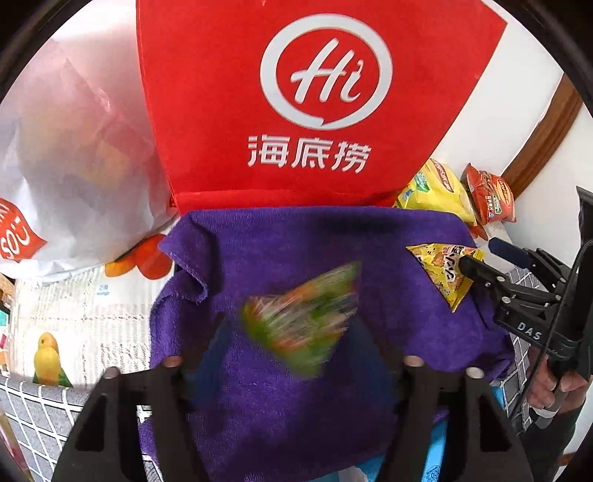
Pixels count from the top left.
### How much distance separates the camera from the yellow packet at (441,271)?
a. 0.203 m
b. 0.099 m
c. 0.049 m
a.

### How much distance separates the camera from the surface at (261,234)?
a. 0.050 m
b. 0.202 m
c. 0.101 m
b.

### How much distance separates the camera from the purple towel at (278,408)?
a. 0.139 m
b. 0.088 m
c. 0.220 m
a.

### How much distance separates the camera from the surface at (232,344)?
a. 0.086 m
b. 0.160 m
b.

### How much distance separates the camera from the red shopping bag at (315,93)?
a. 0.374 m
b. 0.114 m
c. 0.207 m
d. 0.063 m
b.

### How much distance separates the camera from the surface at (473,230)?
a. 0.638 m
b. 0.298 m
b.

